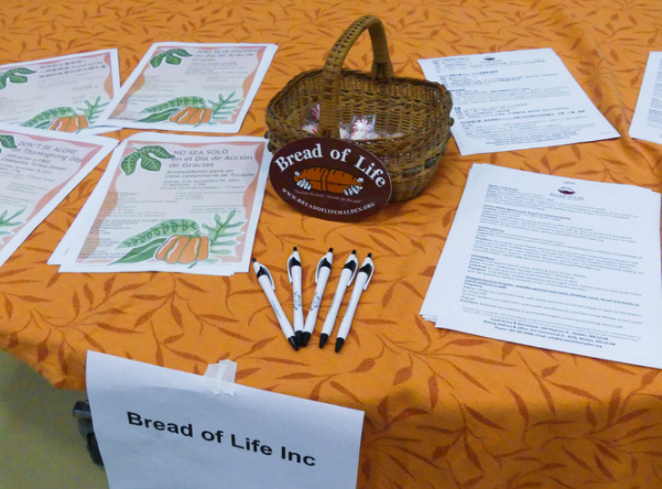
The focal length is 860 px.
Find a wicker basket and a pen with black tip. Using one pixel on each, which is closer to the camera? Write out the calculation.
Wicker basket: pixel (366, 99), depth: about 100.2 cm
Pen with black tip: pixel (338, 296), depth: about 81.8 cm
Comparison: 81.8 < 100.2
Answer: pen with black tip
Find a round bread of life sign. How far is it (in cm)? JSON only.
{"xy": [331, 178], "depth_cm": 89.2}
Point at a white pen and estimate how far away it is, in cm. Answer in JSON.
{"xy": [318, 294], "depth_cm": 82.0}
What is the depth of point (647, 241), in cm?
87.6
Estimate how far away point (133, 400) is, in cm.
79.9
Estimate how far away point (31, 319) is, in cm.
81.9
